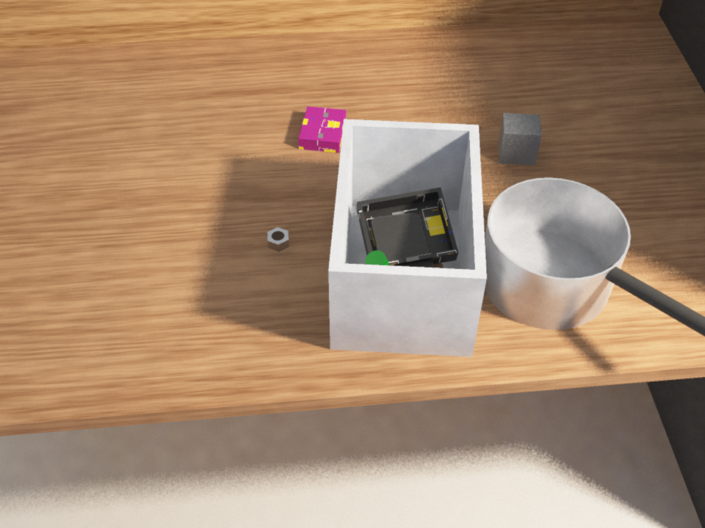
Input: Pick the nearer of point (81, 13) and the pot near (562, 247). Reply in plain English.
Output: The closer one is the pot near (562, 247).
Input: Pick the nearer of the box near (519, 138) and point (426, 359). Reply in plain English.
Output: The closer one is point (426, 359).
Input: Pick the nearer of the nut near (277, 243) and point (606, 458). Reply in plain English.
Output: The closer one is the nut near (277, 243).
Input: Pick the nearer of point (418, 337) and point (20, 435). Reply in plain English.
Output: The closer one is point (418, 337).
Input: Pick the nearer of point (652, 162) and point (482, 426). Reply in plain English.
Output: The closer one is point (652, 162).
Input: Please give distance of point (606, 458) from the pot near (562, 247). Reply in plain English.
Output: I get 0.70 m.
